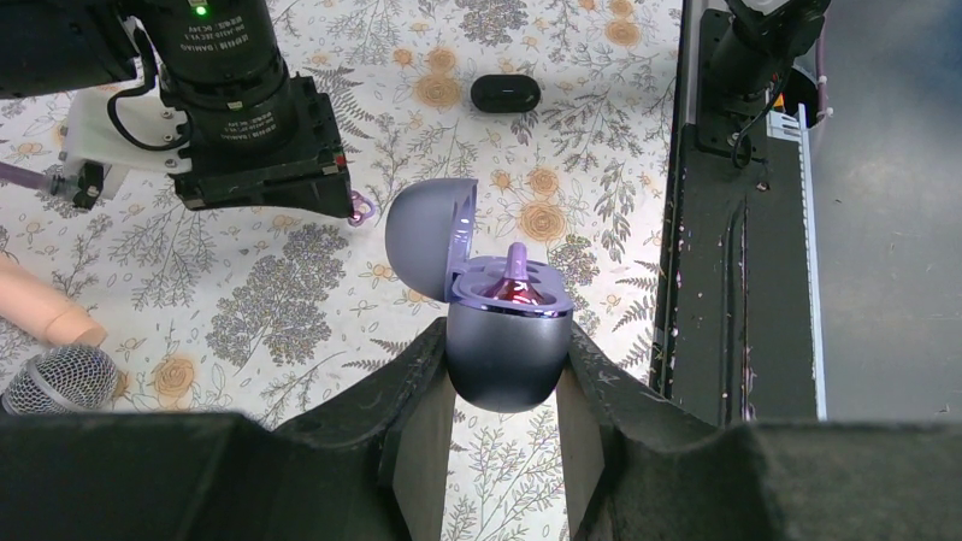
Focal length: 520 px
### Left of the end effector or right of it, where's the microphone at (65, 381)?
left

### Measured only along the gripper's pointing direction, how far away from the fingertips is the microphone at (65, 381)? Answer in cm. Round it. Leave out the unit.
7

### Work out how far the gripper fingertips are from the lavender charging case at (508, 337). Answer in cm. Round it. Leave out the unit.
5

